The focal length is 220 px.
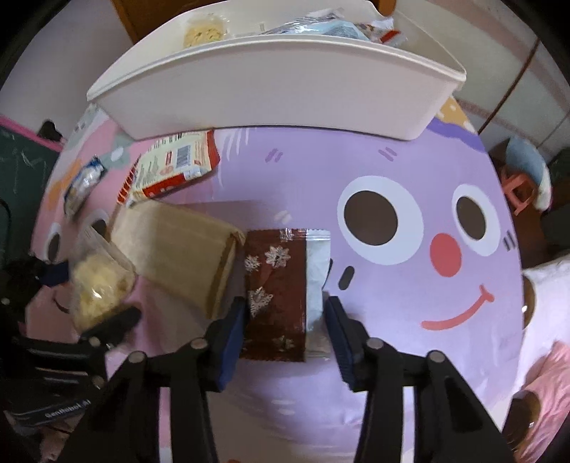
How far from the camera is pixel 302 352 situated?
0.109 metres

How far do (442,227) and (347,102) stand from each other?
11.7 centimetres

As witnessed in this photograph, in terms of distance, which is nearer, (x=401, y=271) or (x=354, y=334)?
(x=354, y=334)

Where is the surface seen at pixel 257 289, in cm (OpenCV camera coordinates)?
(-1.5, 2.4, 11.6)

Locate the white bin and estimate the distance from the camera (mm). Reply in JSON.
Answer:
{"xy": [278, 78], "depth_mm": 112}

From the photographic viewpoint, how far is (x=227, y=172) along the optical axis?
0.517 feet

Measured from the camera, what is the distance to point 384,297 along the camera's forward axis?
127mm

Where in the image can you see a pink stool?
(520, 185)

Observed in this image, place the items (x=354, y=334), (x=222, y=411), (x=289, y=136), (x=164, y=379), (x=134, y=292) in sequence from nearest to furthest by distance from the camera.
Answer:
(x=164, y=379), (x=354, y=334), (x=222, y=411), (x=134, y=292), (x=289, y=136)

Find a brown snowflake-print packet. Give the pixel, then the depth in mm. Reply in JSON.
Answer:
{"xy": [278, 285], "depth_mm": 116}

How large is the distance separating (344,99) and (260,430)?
0.235 m

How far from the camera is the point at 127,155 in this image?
176 mm

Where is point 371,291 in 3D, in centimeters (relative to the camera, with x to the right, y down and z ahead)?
(5.4, 2.9, 12.9)

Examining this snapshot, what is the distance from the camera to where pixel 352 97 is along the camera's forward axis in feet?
0.395

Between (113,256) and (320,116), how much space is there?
0.185m

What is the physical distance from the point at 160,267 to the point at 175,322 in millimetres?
39

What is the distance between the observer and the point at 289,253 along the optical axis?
0.122m

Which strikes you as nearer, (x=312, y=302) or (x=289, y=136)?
(x=312, y=302)

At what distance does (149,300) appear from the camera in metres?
0.135

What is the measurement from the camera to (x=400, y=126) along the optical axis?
13.8cm
